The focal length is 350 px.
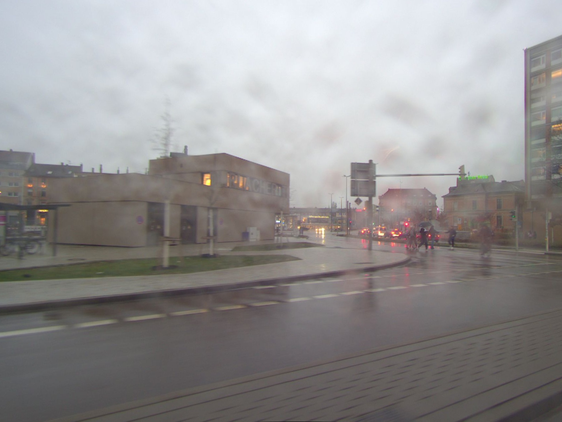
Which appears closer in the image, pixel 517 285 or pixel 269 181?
pixel 517 285

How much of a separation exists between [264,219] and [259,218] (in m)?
0.94

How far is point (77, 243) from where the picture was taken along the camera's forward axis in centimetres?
2413

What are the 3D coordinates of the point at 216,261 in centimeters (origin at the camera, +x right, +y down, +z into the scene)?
(-264, 201, 1448)

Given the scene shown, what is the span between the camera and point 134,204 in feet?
73.7

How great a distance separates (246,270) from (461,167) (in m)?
22.5

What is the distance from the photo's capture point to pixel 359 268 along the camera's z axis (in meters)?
11.8

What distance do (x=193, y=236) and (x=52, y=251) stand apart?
35.1ft

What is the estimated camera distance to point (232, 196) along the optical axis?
31.8 m

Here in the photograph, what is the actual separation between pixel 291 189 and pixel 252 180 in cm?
1017

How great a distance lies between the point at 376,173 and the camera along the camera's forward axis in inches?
971

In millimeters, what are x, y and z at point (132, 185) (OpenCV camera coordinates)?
(-9347, -1546, 22413)

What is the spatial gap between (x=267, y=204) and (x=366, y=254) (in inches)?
828

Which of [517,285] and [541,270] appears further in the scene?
[541,270]

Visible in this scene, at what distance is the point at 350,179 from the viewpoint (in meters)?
24.7

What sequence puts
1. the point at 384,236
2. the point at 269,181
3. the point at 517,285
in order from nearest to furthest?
1. the point at 517,285
2. the point at 269,181
3. the point at 384,236

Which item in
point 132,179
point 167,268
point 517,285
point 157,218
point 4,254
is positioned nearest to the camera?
point 517,285

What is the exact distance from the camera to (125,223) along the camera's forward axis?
2241 centimetres

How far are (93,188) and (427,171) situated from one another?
2371 cm

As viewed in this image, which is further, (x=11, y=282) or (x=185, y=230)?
(x=185, y=230)

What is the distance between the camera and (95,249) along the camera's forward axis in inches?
779

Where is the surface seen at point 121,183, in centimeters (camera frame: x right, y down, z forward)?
(-1017, -168, 2276)

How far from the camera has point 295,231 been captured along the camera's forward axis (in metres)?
55.9
